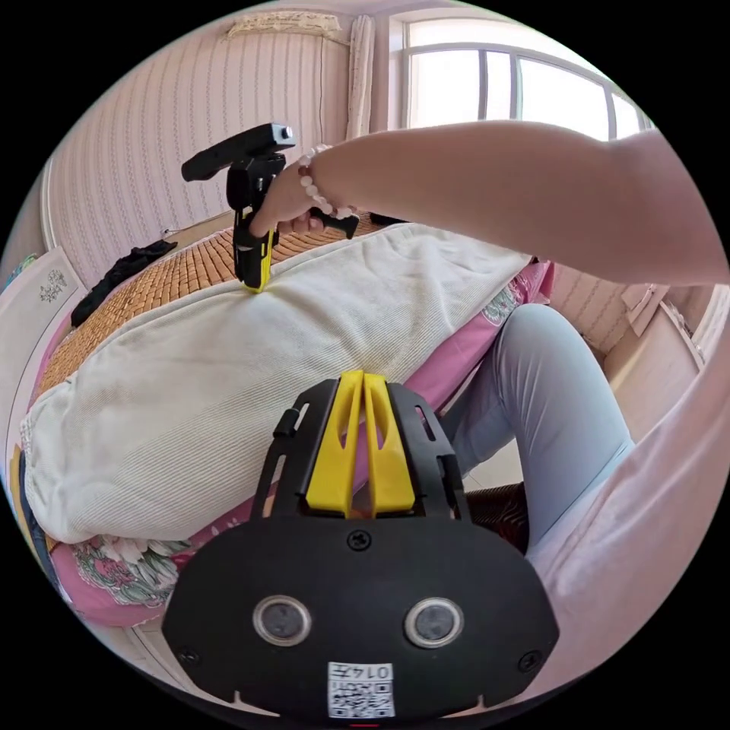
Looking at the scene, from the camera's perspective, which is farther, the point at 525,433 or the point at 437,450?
the point at 525,433

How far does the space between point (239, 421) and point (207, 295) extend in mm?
240

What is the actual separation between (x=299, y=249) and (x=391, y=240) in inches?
8.86

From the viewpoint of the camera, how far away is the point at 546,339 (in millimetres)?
287

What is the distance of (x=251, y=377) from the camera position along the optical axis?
0.561 feet

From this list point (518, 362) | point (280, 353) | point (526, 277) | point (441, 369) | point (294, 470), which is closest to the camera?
point (294, 470)

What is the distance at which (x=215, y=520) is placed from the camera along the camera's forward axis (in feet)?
0.424

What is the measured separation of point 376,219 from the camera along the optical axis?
58.0cm

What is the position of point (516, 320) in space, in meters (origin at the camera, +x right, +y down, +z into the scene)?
(0.280, -0.097, 0.339)

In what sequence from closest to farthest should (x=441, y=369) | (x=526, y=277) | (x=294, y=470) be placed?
(x=294, y=470) → (x=441, y=369) → (x=526, y=277)

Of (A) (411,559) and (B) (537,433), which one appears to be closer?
(A) (411,559)

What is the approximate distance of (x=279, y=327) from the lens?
21.9cm

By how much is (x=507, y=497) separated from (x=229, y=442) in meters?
0.500

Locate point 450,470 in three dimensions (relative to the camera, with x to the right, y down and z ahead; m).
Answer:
(0.030, 0.036, 0.071)

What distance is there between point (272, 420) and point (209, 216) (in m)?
2.209

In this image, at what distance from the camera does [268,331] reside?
0.213 meters

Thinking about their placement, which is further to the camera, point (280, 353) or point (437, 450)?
point (280, 353)

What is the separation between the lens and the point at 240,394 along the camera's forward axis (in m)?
0.159

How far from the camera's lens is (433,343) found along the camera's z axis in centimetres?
23.8

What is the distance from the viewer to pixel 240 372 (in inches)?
6.81

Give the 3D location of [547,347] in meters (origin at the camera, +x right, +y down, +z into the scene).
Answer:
(0.301, -0.042, 0.283)

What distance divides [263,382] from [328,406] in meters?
0.105

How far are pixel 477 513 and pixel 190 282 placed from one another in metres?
0.886
